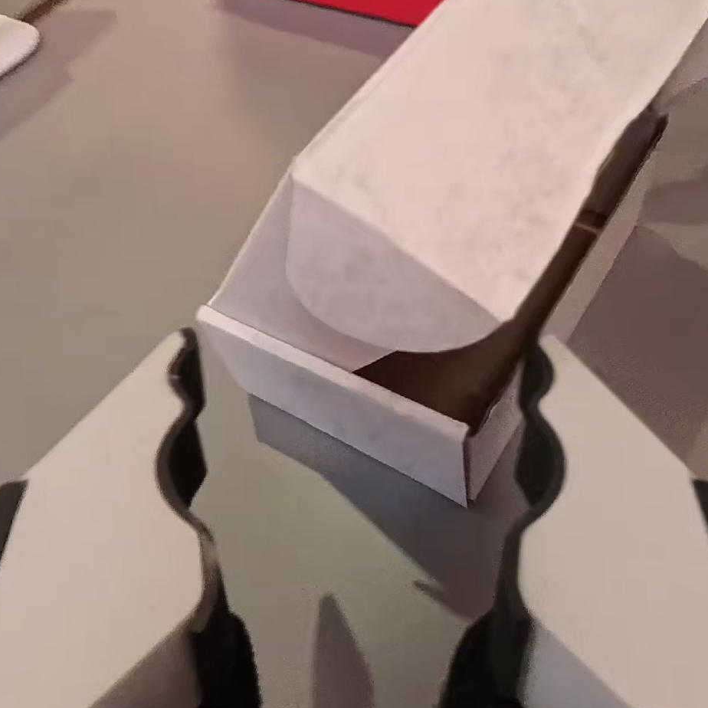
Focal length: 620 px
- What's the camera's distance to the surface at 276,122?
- 14.2 inches
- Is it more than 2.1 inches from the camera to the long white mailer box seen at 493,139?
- Yes
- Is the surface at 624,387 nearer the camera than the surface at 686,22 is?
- No
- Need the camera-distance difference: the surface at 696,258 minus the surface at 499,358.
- 3.0 inches
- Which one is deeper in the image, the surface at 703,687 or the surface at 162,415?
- The surface at 162,415
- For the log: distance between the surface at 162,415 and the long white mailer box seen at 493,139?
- 3.4 inches
